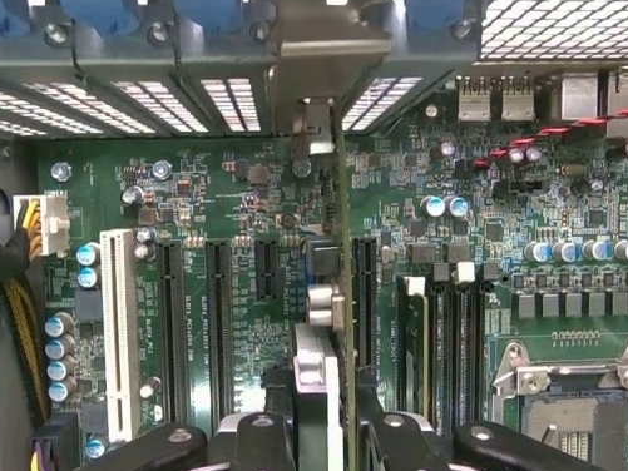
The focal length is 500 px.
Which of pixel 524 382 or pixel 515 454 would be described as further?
pixel 524 382

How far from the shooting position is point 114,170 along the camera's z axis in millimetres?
204

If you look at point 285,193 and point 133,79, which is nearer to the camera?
point 133,79

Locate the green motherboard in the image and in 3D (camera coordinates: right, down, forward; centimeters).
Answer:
(213, 188), at (-4.2, -2.0, 20.7)

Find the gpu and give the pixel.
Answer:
[324, 366]

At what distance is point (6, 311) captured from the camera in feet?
0.618

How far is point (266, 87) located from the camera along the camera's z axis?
123 millimetres

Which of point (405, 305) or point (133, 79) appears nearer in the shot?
point (133, 79)

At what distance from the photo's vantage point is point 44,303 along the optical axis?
8.07 inches

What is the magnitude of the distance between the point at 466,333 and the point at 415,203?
0.061 metres

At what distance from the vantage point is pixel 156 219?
0.206 m

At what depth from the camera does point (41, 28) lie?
0.095 m

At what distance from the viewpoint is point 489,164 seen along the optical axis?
7.67 inches

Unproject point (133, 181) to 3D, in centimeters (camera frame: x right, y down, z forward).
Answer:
(-7.6, -2.3, 20.5)

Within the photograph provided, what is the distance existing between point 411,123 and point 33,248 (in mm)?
157

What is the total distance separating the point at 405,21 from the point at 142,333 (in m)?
0.165

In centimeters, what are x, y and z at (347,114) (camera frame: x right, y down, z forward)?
(1.1, -4.0, 16.2)

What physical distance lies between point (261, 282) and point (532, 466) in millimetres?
128

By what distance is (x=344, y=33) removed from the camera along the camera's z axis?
10.0 centimetres
